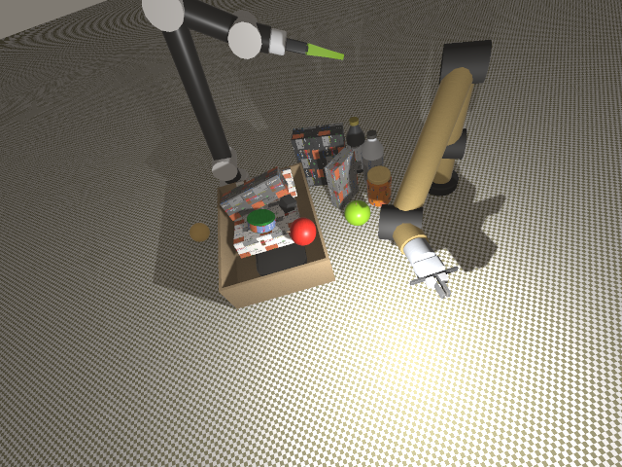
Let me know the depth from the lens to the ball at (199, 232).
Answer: Around 100.6cm.
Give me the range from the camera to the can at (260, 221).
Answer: The can at (260, 221) sits about 87.2cm away.
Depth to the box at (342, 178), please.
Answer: Looks like 92.4cm.
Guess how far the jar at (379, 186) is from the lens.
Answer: The camera is 90.5cm from the jar at (379, 186).
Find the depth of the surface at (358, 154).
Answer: 102.6cm from the camera.
